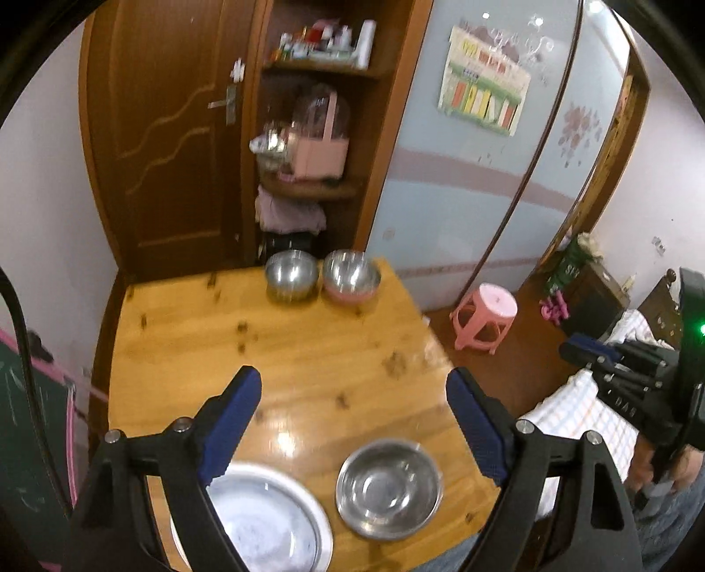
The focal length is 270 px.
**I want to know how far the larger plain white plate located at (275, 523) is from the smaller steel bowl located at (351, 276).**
I'd say 48.9 centimeters.

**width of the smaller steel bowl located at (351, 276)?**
Close to 11.9 centimeters.

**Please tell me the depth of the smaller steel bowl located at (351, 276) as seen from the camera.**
It's 58.6 centimeters away.

